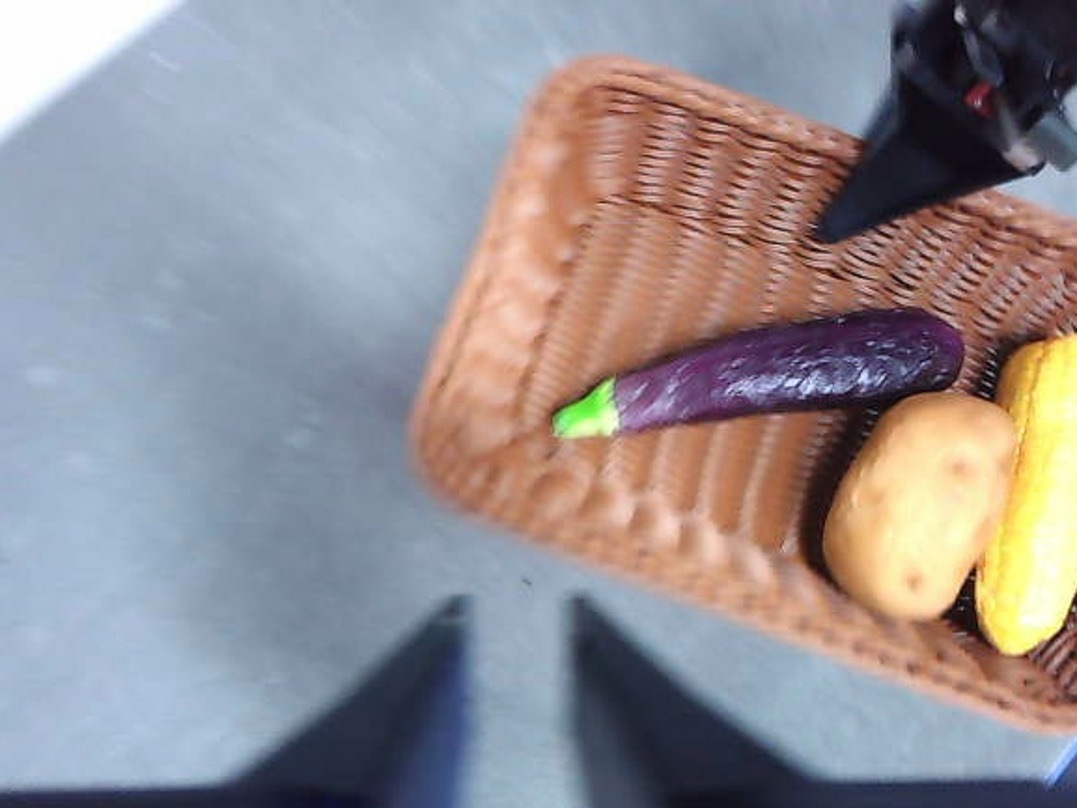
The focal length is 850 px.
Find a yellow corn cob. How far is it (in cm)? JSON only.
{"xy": [1046, 489], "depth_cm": 34.9}
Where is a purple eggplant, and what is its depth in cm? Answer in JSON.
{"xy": [784, 370], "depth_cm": 38.3}
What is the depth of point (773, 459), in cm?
42.2
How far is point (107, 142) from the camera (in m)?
0.63
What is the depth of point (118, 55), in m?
0.66
